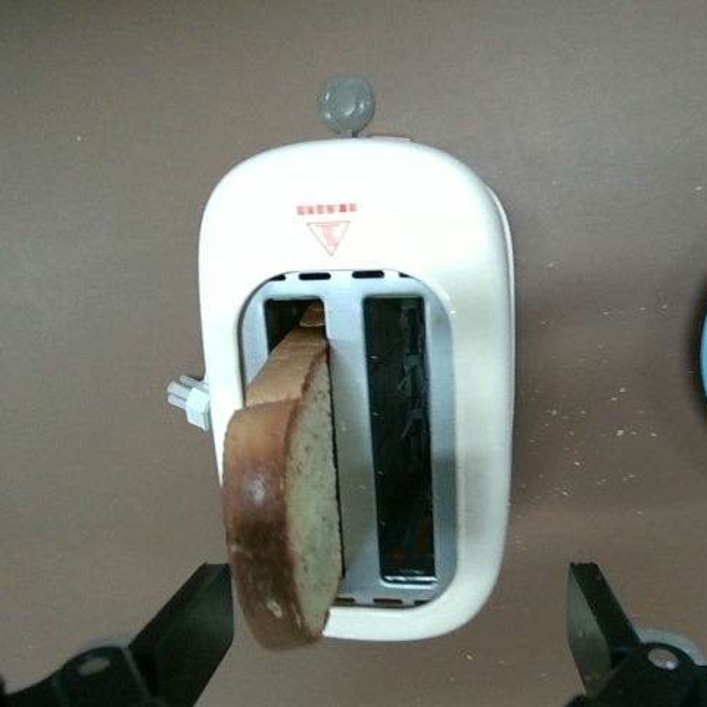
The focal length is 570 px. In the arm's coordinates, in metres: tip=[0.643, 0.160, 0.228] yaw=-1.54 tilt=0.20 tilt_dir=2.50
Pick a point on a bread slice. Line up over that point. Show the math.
Bread slice: pixel (287, 503)
Going straight down, the gripper lands at: (436, 466)
Gap right in the image ≈ -0.041 m
Gap up in the image ≈ 0.012 m (as if seen from straight overhead; perspective puts the point's pixel below the landing spot)
Image right, in the arm's axes = (cos(yaw), sin(yaw)) = (cos(-1.54), sin(-1.54)) = (0.031, -1.000)
Image up, in the arm's axes = (-sin(yaw), cos(yaw)) = (1.000, 0.031)
Move = gap right × image right + gap up × image up = -0.041 × (0.031, -1.000) + 0.012 × (1.000, 0.031) = (0.011, 0.041) m
Target = tip + move = (0.643, 0.160) + (0.011, 0.041) = (0.654, 0.201) m
Length of the move = √(0.011² + 0.041²) = 0.042 m
Already lined up (within 0.02 m)? 0.042 ≥ 0.02, so no
